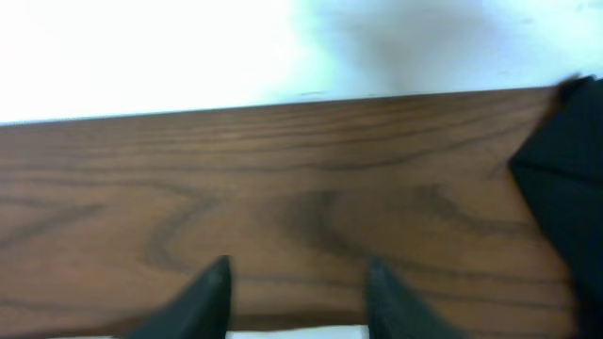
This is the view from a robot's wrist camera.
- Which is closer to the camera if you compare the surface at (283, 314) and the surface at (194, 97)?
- the surface at (283, 314)
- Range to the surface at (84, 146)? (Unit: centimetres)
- around 21.2 cm
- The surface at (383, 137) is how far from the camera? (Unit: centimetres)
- around 20.2 cm
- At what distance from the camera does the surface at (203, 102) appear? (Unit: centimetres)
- around 20.7 cm
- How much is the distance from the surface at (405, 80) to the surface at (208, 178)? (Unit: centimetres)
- around 14.1 cm
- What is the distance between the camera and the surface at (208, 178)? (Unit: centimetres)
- around 19.9 cm
